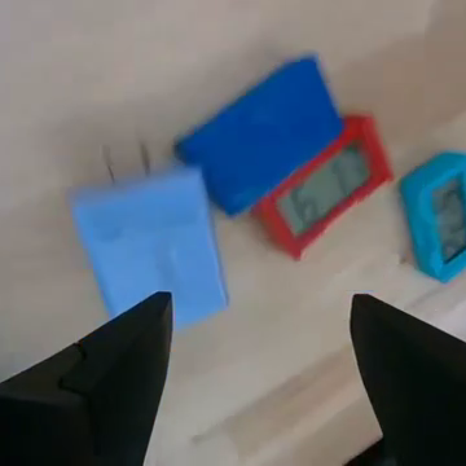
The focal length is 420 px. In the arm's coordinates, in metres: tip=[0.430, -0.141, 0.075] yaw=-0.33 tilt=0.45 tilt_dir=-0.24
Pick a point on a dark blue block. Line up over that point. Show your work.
Dark blue block: at (264, 128)
Going straight down, the gripper lands at: (191, 253)
Offset right in the picture ≈ 0.035 m
Offset up in the picture ≈ 0.042 m
Picture right, in the arm's axes = (cos(yaw), sin(yaw)) = (cos(-0.33), sin(-0.33)) = (0.946, -0.324)
Picture up, in the arm's axes = (-sin(yaw), cos(yaw)) = (0.324, 0.946)
Move = offset right × picture right + offset up × picture up = 0.035 × (0.946, -0.324) + 0.042 × (0.324, 0.946) = (0.047, 0.028) m
Target = tip + move = (0.430, -0.141) + (0.047, 0.028) = (0.477, -0.113) m
Length of the move = √(0.047² + 0.028²) = 0.055 m
Lined up before the move (within 0.02 m)? 0.055 ≥ 0.02, so no
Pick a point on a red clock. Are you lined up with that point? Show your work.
Red clock: at (322, 188)
Going straight down, the gripper lands at: (191, 253)
Offset right in the picture ≈ 0.068 m
Offset up in the picture ≈ 0.015 m
Picture right, in the arm's axes = (cos(yaw), sin(yaw)) = (cos(-0.33), sin(-0.33)) = (0.946, -0.324)
Picture up, in the arm's axes = (-sin(yaw), cos(yaw)) = (0.324, 0.946)
Move = offset right × picture right + offset up × picture up = 0.068 × (0.946, -0.324) + 0.015 × (0.324, 0.946) = (0.069, -0.008) m
Target = tip + move = (0.430, -0.141) + (0.069, -0.008) = (0.499, -0.149) m
Length of the move = √(0.069² + (-0.008)²) = 0.069 m
Lined up (within 0.02 m)? 0.069 ≥ 0.02, so no
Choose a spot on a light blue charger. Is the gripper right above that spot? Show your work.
Light blue charger: at (152, 245)
Going straight down, the gripper lands at: (191, 253)
Offset right in the picture ≈ -0.013 m
Offset up in the picture ≈ 0.005 m
Picture right, in the arm's axes = (cos(yaw), sin(yaw)) = (cos(-0.33), sin(-0.33)) = (0.946, -0.324)
Picture up, in the arm's axes = (-sin(yaw), cos(yaw)) = (0.324, 0.946)
Move = offset right × picture right + offset up × picture up = -0.013 × (0.946, -0.324) + 0.005 × (0.324, 0.946) = (-0.011, 0.009) m
Target = tip + move = (0.430, -0.141) + (-0.011, 0.009) = (0.419, -0.132) m
Length of the move = √((-0.011)² + 0.009²) = 0.014 m
Lined up (within 0.02 m)? 0.014 < 0.02, so yes
